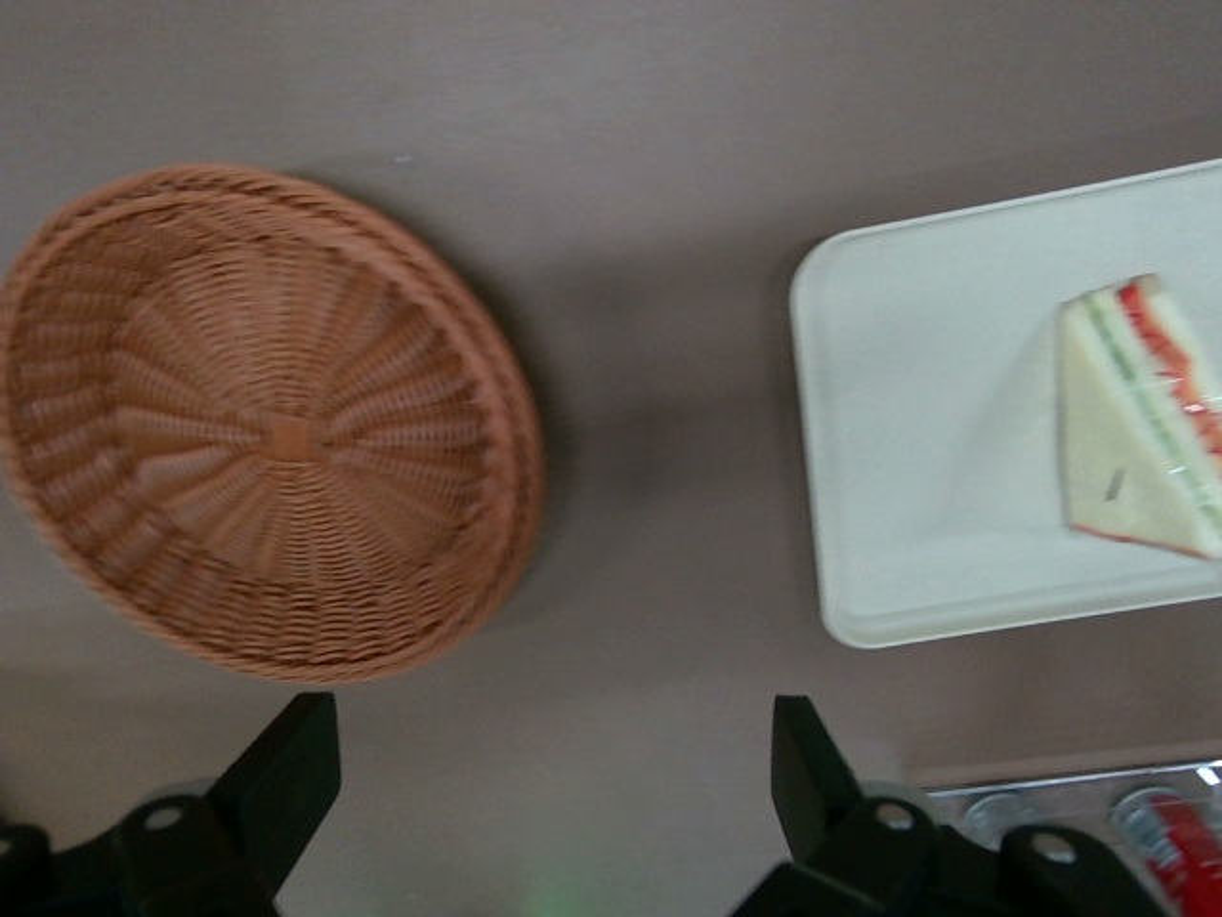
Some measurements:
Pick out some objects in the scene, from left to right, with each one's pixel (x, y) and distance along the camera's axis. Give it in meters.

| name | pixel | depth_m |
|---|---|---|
| brown wicker basket | [258, 415] | 0.422 |
| white tray | [925, 346] | 0.408 |
| sandwich | [1140, 434] | 0.361 |
| red can | [1159, 824] | 0.514 |

